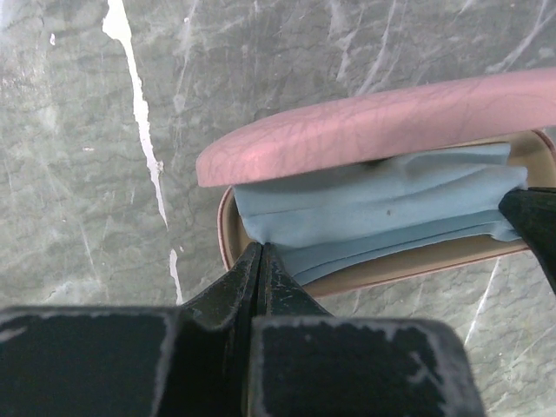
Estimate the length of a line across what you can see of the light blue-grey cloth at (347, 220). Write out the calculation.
Real span ≈ 12.0 cm
Edges: (252, 238), (509, 190)
Span in the image = √((509 − 252)² + (238 − 190)²) = 261 px
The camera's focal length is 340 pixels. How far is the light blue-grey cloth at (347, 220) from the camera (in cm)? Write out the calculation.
Distance from the camera = focal length × real span / span in the image = 340 × 12.0 / 261 = 15.6 cm
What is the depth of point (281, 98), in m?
0.154
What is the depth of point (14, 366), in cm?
3.0
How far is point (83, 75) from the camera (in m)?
0.140
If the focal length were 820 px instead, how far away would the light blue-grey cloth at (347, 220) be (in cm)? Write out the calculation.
Distance from the camera = focal length × real span / span in the image = 820 × 12.0 / 261 = 37.7 cm
